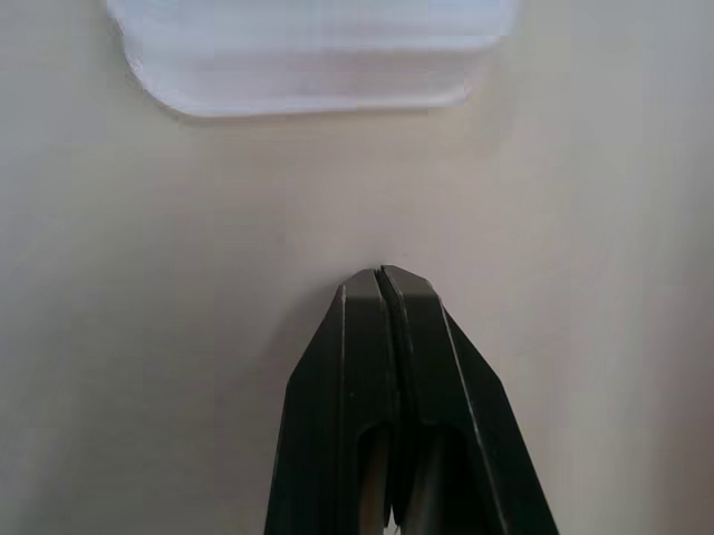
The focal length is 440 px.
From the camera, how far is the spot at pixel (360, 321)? 7 cm
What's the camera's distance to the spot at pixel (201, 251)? 9 cm
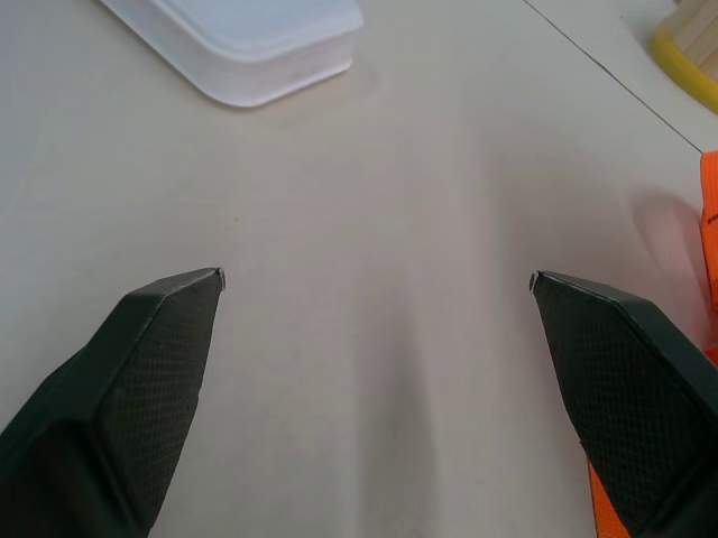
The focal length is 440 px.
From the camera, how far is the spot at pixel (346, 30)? 18 cm
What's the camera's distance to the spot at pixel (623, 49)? 35 cm
